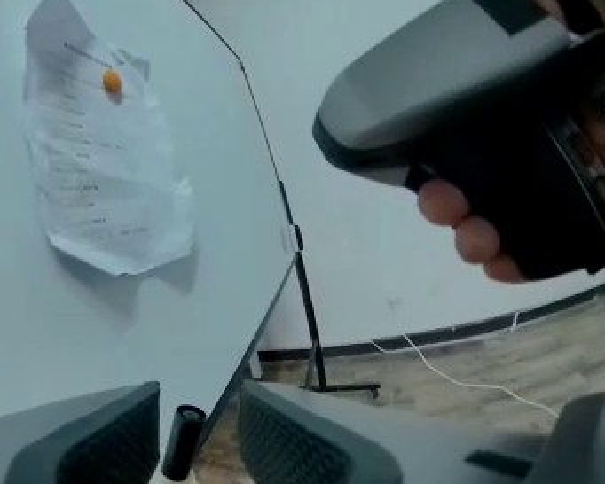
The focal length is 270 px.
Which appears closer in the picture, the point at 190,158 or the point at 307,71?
the point at 190,158

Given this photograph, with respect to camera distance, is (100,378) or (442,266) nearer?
(100,378)

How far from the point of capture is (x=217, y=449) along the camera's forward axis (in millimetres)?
1180

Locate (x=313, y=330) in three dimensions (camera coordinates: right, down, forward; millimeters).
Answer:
(67, 442, 1353)

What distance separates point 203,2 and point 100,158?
1.839 metres

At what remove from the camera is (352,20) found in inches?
51.93

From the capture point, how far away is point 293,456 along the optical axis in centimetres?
7.5

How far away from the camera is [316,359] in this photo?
1.335 metres

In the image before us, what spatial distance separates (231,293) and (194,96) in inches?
15.58

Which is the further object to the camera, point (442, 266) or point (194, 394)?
point (442, 266)

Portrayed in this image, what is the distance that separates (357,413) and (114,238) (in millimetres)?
234

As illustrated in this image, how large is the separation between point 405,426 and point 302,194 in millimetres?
1489

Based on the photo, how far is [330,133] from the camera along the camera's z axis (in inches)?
3.13

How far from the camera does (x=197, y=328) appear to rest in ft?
1.051

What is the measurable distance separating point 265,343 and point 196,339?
1.561 meters

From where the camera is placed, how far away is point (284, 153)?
1.477 metres

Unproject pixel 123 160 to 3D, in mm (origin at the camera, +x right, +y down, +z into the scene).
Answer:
(-184, -92, 235)

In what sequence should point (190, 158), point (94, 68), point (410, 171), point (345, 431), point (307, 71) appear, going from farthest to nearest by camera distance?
point (307, 71), point (190, 158), point (94, 68), point (410, 171), point (345, 431)

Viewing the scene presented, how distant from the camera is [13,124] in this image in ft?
0.370

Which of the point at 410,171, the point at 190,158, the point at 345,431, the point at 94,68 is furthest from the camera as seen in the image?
the point at 190,158

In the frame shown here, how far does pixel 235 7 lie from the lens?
131.1 centimetres

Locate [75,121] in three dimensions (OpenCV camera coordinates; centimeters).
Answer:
(-19.9, -12.0, 17.6)

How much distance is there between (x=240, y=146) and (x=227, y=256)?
14.72 inches
